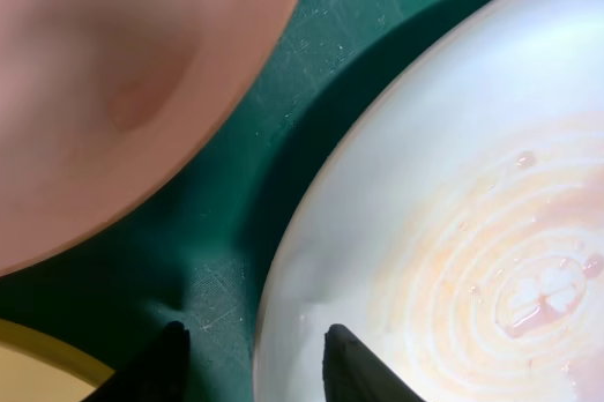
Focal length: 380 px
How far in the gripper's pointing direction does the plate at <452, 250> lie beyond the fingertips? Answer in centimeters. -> 2.2 centimeters
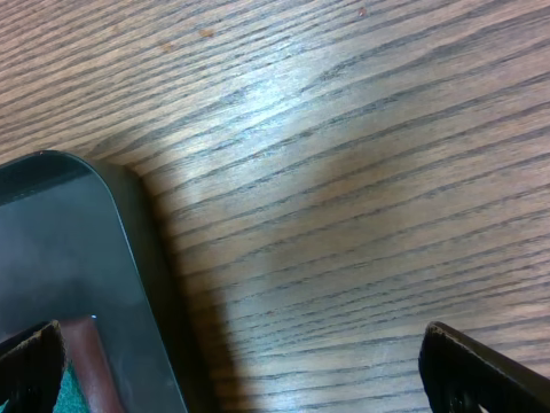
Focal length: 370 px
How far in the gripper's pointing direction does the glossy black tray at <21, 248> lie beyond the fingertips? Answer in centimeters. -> 8.8 centimeters
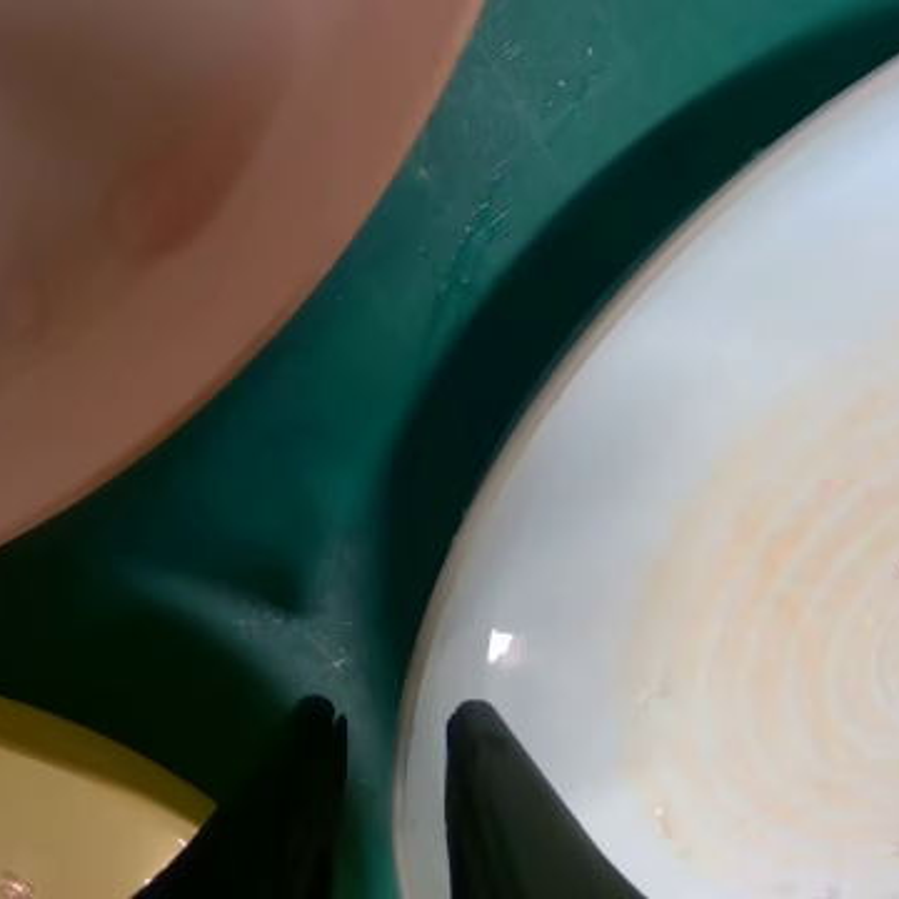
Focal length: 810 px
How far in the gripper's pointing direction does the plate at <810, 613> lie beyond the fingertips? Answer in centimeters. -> 3.0 centimeters
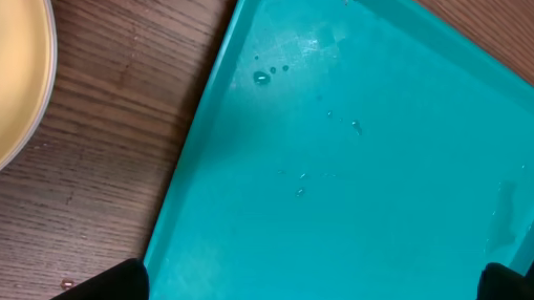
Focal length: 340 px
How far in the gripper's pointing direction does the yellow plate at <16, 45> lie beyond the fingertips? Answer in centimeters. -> 9.5 centimeters
